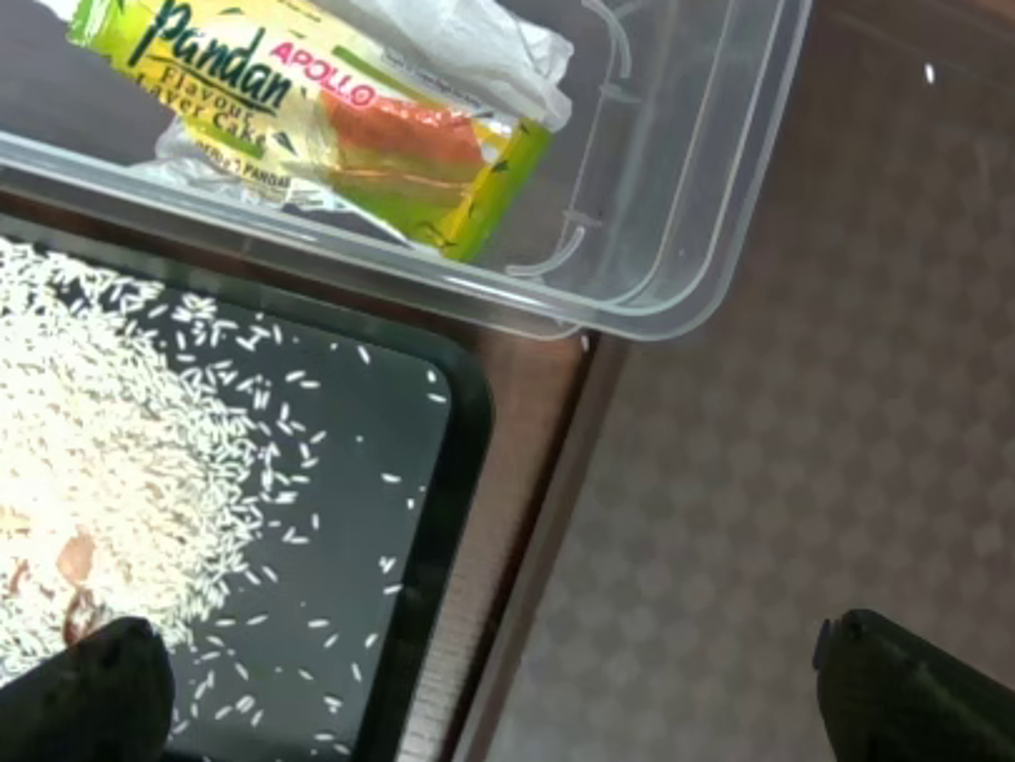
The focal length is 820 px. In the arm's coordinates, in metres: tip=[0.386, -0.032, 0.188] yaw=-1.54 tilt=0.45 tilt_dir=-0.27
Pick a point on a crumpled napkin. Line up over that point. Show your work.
Crumpled napkin: pixel (429, 8)
Spot straight below the gripper: (406, 450)
Gap right in the picture ~ 0.004 m
Gap up in the picture ~ 0.142 m
Picture right, in the arm's axes = (cos(yaw), sin(yaw)) = (cos(-1.54), sin(-1.54)) = (0.031, -1.000)
Picture up, in the arm's axes = (-sin(yaw), cos(yaw)) = (1.000, 0.031)
Move = gap right * picture right + gap up * picture up = 0.004 * (0.031, -1.000) + 0.142 * (1.000, 0.031) = (0.142, 0.000) m
Target = tip + move = (0.386, -0.032) + (0.142, 0.000) = (0.528, -0.032) m
Length of the move = sqrt(0.142**2 + 0.000**2) = 0.142 m
Lined up before the move (within 0.02 m)? 0.142 >= 0.02, so no
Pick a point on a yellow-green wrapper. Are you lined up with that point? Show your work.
Yellow-green wrapper: pixel (307, 104)
Spot straight below the gripper: (406, 450)
Gap right in the picture ~ -0.033 m
Gap up in the picture ~ 0.110 m
Picture right, in the arm's axes = (cos(yaw), sin(yaw)) = (cos(-1.54), sin(-1.54)) = (0.031, -1.000)
Picture up, in the arm's axes = (-sin(yaw), cos(yaw)) = (1.000, 0.031)
Move = gap right * picture right + gap up * picture up = -0.033 * (0.031, -1.000) + 0.110 * (1.000, 0.031) = (0.109, 0.036) m
Target = tip + move = (0.386, -0.032) + (0.109, 0.036) = (0.495, 0.004) m
Length of the move = sqrt(0.109**2 + 0.036**2) = 0.115 m
Lined up (within 0.02 m)? 0.115 >= 0.02, so no
